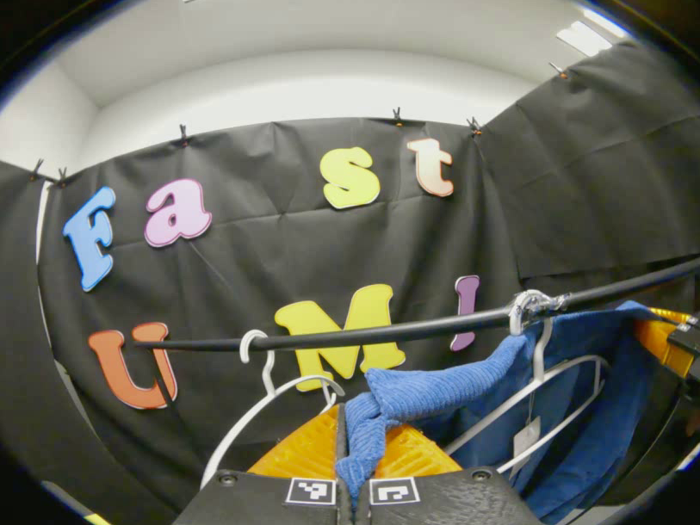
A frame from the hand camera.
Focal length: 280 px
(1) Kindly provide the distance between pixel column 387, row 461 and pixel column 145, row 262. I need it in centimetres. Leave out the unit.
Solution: 78.3
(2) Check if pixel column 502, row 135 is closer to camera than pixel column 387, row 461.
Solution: No.
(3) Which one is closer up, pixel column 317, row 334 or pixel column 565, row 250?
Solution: pixel column 317, row 334
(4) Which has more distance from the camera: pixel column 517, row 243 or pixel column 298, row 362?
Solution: pixel column 517, row 243
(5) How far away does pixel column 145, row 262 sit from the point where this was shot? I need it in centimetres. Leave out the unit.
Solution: 59.8
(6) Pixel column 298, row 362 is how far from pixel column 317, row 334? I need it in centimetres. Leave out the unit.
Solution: 45.6
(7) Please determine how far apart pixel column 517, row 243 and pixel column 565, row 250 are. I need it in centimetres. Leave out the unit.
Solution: 20.1
